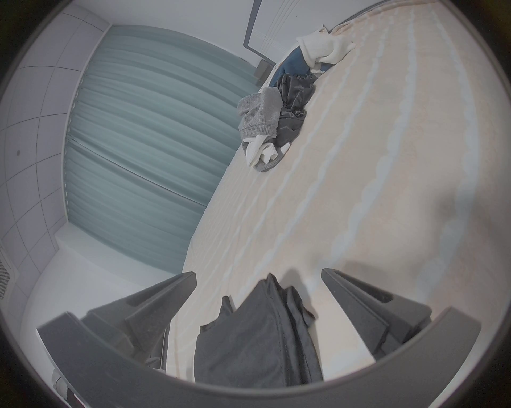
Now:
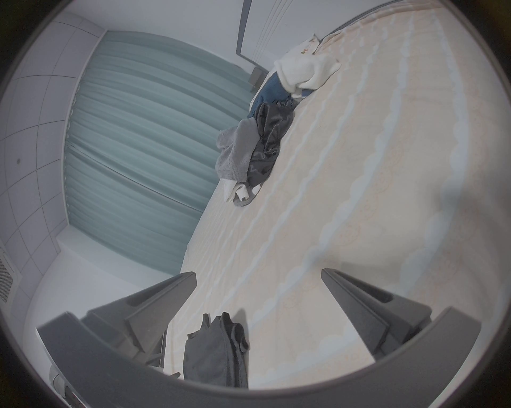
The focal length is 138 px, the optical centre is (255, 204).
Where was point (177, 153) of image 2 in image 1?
[182, 145]
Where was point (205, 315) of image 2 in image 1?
[226, 299]
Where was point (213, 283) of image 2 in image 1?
[234, 259]
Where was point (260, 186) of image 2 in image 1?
[289, 144]
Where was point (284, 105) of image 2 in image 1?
[304, 79]
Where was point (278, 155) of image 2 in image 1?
[306, 116]
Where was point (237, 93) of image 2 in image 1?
[243, 86]
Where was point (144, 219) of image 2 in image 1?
[146, 214]
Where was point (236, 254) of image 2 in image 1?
[267, 214]
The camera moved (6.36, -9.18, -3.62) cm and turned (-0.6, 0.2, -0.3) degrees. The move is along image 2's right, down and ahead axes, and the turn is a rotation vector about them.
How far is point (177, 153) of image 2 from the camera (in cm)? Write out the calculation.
In image 1: (182, 145)
Lens distortion: too large to triangulate
Depth by eye ≈ 135.4 cm
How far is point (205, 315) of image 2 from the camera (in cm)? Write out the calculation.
In image 1: (226, 299)
Lens distortion: too large to triangulate
Depth by eye ≈ 26.8 cm
